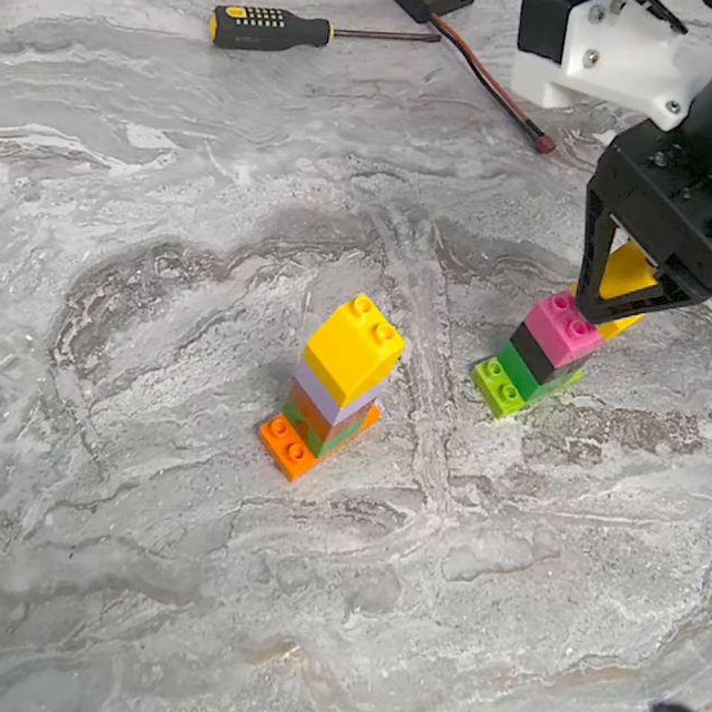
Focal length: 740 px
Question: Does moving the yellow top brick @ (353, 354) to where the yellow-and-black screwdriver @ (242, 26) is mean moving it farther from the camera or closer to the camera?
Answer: farther

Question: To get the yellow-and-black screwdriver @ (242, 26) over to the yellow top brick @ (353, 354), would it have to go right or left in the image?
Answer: right

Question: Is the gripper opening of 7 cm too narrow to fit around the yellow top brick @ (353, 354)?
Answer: No.

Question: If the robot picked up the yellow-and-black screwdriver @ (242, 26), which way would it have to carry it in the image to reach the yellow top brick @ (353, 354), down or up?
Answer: down

